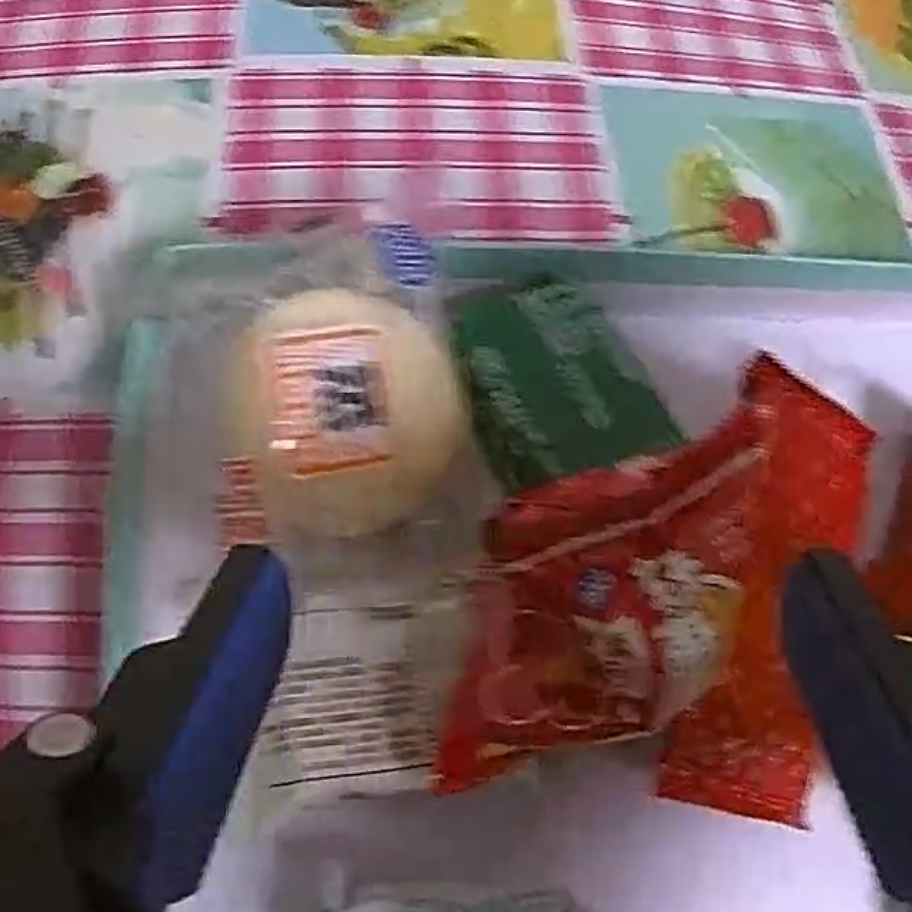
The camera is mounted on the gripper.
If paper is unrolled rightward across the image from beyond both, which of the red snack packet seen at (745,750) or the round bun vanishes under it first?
the round bun

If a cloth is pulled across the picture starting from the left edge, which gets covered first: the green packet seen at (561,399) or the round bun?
the round bun

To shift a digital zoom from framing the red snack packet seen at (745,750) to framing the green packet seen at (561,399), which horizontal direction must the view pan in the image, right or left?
left

